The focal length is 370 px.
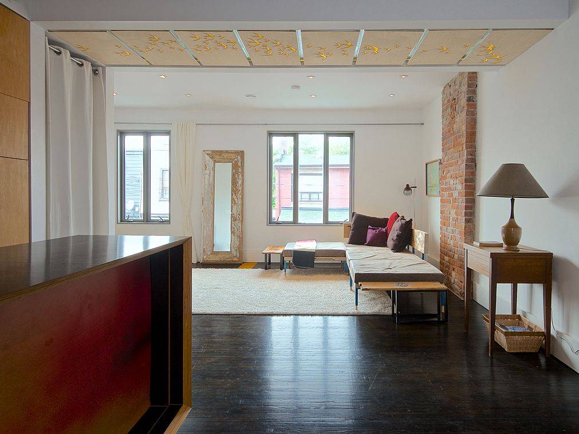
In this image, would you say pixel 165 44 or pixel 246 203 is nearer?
pixel 165 44

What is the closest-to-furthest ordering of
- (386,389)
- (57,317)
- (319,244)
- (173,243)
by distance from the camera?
(57,317) < (173,243) < (386,389) < (319,244)

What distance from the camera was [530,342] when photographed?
111 inches

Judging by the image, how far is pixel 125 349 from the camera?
5.31ft

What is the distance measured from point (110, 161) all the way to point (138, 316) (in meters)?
2.57

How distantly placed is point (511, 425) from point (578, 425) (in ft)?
1.16

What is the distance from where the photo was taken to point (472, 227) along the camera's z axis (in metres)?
4.24

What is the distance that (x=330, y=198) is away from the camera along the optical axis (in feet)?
22.5

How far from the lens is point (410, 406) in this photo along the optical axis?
2.13m

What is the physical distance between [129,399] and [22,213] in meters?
1.81

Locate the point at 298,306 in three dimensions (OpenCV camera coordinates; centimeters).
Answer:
(9, 97, 404)

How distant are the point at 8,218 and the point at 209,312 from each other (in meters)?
1.96

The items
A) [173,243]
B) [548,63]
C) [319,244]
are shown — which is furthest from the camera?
[319,244]

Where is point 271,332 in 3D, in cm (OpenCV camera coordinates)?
(-16, 103, 329)

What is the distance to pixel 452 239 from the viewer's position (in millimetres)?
4669

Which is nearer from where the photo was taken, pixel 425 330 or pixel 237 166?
pixel 425 330

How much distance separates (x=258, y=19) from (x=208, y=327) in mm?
2631

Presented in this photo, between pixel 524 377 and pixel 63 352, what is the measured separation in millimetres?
2716

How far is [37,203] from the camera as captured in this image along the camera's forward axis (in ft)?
9.27

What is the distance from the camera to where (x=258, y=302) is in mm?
4167

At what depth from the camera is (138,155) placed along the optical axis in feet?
22.9

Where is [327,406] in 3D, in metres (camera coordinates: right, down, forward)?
(0.22, 1.09, 2.13)

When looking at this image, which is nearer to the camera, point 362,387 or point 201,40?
point 362,387
